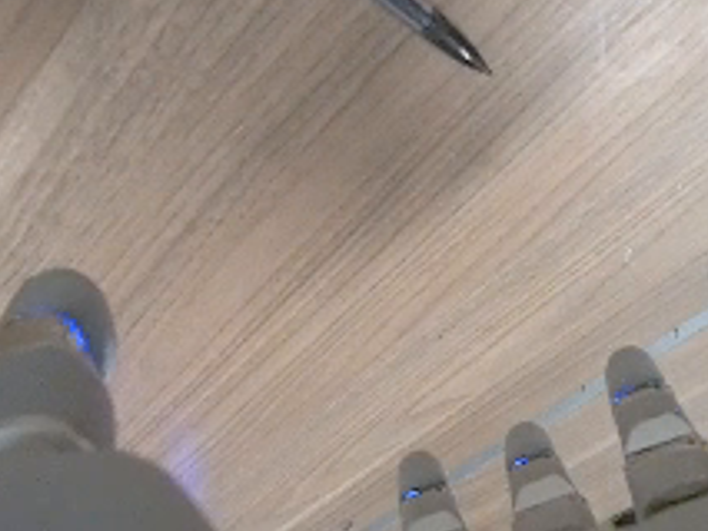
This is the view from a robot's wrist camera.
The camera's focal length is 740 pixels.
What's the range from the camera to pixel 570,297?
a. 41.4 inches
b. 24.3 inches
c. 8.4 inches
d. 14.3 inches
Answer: d
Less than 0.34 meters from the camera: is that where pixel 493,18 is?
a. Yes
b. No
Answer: a
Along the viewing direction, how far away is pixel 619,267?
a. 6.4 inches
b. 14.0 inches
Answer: b
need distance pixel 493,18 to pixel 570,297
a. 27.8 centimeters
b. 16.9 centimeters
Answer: b
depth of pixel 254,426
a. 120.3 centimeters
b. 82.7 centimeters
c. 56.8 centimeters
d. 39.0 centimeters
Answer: d
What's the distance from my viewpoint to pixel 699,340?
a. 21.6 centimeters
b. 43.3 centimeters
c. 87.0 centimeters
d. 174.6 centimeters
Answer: b
